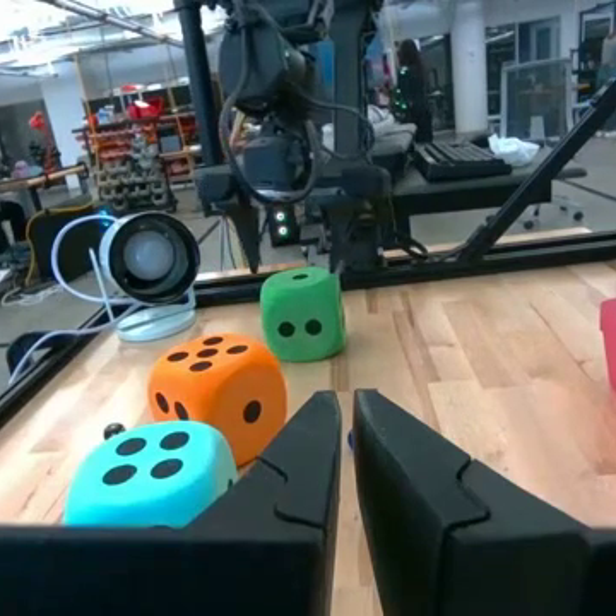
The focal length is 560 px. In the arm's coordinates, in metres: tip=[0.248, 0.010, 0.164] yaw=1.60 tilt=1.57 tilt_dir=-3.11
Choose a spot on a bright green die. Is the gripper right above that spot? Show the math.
Bright green die: at (300, 291)
Spot straight below the gripper: below the picture
Gap right in the picture ≈ -0.024 m
Gap up in the picture ≈ 0.416 m
Picture right, in the arm's axes = (cos(yaw), sin(yaw)) = (cos(1.60), sin(1.60)) = (-0.029, 1.000)
Picture up, in the arm's axes = (-sin(yaw), cos(yaw)) = (-1.000, -0.029)
Move = gap right × picture right + gap up × picture up = -0.024 × (-0.029, 1.000) + 0.416 × (-1.000, -0.029) = (-0.415, -0.036) m
Goal = tip + move = (0.248, 0.010) + (-0.415, -0.036) = (-0.167, -0.026) m
Length of the move = √((-0.415)² + (-0.036)²) = 0.417 m
Lined up (within 0.02 m)? 0.417 ≥ 0.02, so no
